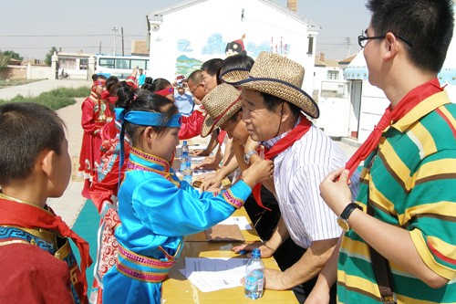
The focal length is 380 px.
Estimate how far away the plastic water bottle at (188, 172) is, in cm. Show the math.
Endpoints: (189, 161), (189, 184)
True size ≈ 24.4 cm
Apparent size = 184 - 161 = 23 px
Depth = focal length × true size / apparent size = 380 × 24.4 / 23 = 403.1 cm
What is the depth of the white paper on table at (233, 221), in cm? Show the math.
Endpoints: (218, 223), (250, 223)
True size ≈ 24.4 cm
Apparent size = 250 - 218 = 32 px
Depth = focal length × true size / apparent size = 380 × 24.4 / 32 = 289.8 cm
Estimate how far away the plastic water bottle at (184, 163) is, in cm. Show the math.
Endpoints: (183, 151), (182, 172)
True size ≈ 26.5 cm
Apparent size = √((183 - 182)² + (172 - 151)²) = 21 px
Depth = focal length × true size / apparent size = 380 × 26.5 / 21 = 479.5 cm
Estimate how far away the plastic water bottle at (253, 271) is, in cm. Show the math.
Endpoints: (255, 248), (253, 299)
True size ≈ 25.2 cm
Apparent size = √((255 - 253)² + (299 - 248)²) = 51 px
Depth = focal length × true size / apparent size = 380 × 25.2 / 51 = 187.8 cm
